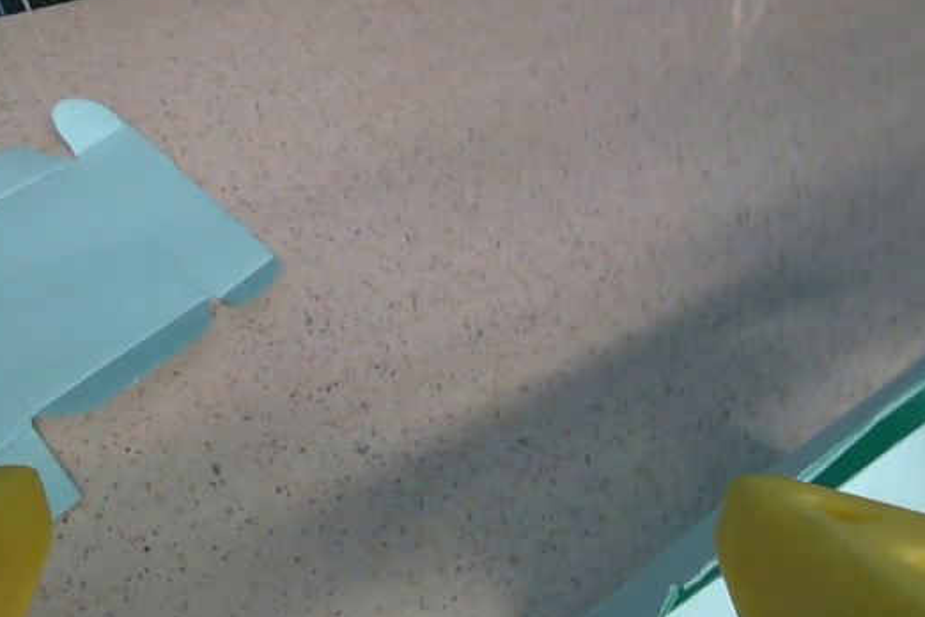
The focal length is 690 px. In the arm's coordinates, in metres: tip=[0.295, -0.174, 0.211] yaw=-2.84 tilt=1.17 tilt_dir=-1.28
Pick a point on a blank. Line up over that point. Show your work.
Blank: pixel (2, 311)
Going straight down, the gripper lands: below the picture
Error right in the picture ≈ -0.189 m
Error up in the picture ≈ 0.167 m
Picture right, in the arm's axes = (cos(yaw), sin(yaw)) = (cos(-2.84), sin(-2.84)) = (-0.955, -0.297)
Picture up, in the arm's axes = (-sin(yaw), cos(yaw)) = (0.297, -0.955)
Move = error right × picture right + error up × picture up = -0.189 × (-0.955, -0.297) + 0.167 × (0.297, -0.955) = (0.230, -0.103) m
Goal = tip + move = (0.295, -0.174) + (0.230, -0.103) = (0.525, -0.277) m
Length of the move = √(0.230² + (-0.103)²) = 0.252 m
Already lined up (within 0.02 m)? 0.252 ≥ 0.02, so no
